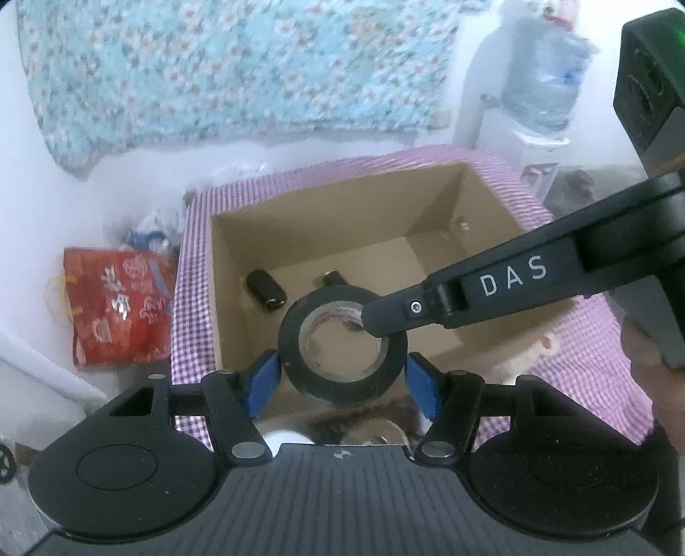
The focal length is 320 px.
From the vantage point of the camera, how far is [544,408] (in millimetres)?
73

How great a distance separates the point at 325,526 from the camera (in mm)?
42

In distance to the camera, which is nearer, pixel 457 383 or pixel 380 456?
pixel 380 456

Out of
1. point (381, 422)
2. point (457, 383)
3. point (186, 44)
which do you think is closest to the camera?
point (457, 383)

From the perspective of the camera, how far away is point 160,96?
0.629 metres

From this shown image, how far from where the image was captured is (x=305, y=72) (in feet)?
2.342

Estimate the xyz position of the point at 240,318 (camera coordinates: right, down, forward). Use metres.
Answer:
(-0.105, 0.036, 0.313)

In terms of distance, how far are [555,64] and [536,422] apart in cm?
101.6

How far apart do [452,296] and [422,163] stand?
468 millimetres

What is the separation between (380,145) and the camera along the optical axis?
3.263 ft

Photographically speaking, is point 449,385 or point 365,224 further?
point 365,224

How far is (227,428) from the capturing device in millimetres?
66

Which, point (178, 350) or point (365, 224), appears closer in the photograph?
point (178, 350)

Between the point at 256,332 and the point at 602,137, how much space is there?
184.5 cm

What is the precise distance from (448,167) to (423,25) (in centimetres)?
67.4

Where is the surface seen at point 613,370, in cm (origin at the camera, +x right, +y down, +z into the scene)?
(34.8, 11.3, 29.5)

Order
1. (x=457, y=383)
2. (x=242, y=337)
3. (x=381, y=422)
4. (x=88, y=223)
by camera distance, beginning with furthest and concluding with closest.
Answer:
(x=88, y=223) > (x=242, y=337) > (x=381, y=422) > (x=457, y=383)

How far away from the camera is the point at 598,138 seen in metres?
1.147

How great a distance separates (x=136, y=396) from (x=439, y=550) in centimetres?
8.5

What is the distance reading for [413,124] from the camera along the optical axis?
928 millimetres

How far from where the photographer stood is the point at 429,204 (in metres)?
0.379

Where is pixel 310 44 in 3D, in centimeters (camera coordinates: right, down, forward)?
(-8.7, -60.8, 65.2)

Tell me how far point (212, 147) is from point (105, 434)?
0.958m
